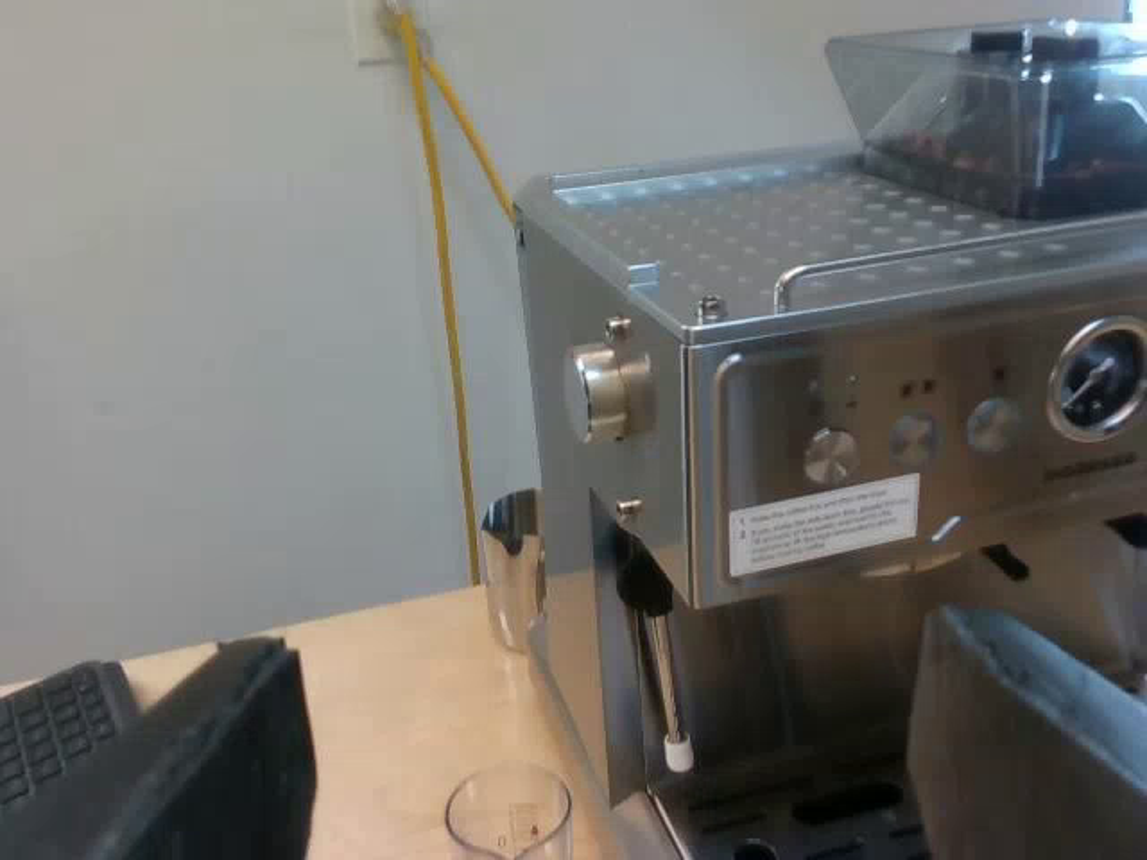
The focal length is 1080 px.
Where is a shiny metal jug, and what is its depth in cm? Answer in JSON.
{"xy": [511, 568], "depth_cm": 72.1}
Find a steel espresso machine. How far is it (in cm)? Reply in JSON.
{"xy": [843, 464], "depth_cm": 35.8}
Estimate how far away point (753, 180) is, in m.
0.536
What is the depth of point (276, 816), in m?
0.107
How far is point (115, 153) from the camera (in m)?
1.065
